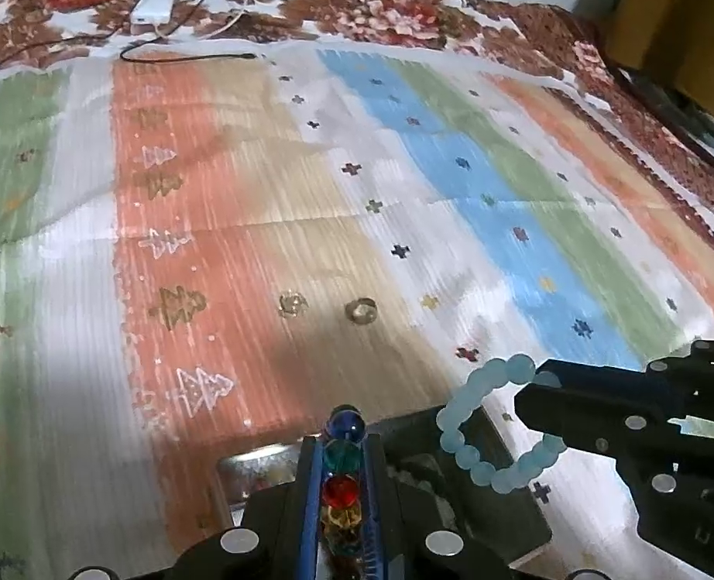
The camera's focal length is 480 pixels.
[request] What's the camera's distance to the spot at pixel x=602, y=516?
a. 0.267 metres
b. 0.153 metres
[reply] a
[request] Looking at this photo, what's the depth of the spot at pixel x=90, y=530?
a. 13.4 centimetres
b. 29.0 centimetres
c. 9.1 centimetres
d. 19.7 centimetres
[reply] d
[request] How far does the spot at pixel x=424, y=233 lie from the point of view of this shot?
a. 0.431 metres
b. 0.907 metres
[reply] a
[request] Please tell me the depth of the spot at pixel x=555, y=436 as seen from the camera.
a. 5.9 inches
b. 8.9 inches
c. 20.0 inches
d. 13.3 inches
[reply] a
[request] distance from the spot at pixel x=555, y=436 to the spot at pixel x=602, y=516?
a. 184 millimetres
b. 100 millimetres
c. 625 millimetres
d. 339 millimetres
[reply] a
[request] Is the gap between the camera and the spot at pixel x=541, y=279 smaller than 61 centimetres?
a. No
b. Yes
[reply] b
